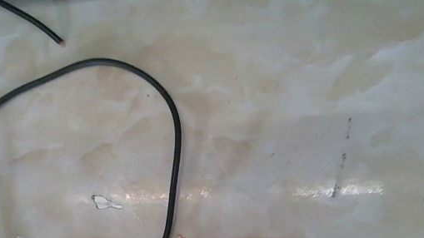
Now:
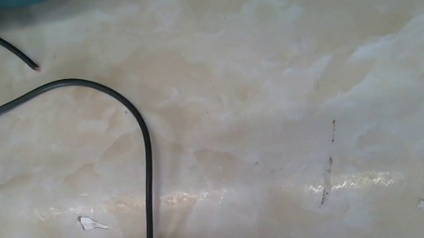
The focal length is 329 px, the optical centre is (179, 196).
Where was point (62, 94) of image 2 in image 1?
[85, 73]
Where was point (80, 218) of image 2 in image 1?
[94, 197]
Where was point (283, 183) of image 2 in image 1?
[297, 175]
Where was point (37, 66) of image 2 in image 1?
[63, 43]
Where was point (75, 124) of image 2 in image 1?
[96, 103]
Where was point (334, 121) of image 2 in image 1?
[350, 119]
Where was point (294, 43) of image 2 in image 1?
[317, 41]
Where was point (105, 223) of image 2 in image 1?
[119, 203]
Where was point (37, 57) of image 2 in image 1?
[64, 33]
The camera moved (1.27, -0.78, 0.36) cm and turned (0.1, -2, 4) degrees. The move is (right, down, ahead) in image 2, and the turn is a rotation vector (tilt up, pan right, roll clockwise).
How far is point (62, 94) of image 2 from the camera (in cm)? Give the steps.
Same point in image 1: (85, 73)
Lens distortion: small
Without the rotation = (85, 73) rotated by (-0.1, 2, -4) degrees = (89, 81)
Parallax in x = 89 − 62 = 27 px
Pixels from centre = 89 − 179 = -90 px
Depth = (focal length × move right − pixels from centre × move ahead) ÷ parallax = (329 × 1.27 − (-90) × 0.36) ÷ 27 = (417.83 − (-32.4)) ÷ 27 = 450.23 ÷ 27 = 16.7 cm
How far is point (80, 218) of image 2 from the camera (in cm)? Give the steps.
Same point in image 1: (94, 197)
Lens distortion: small
Without the rotation = (94, 197) rotated by (-0.1, 2, -4) degrees = (106, 203)
Parallax in x = 106 − 80 = 26 px
Pixels from centre = 106 − 179 = -73 px
Depth = (focal length × move right − pixels from centre × move ahead) ÷ parallax = (329 × 1.27 − (-73) × 0.36) ÷ 26 = (417.83 − (-26.28)) ÷ 26 = 444.11 ÷ 26 = 17.1 cm
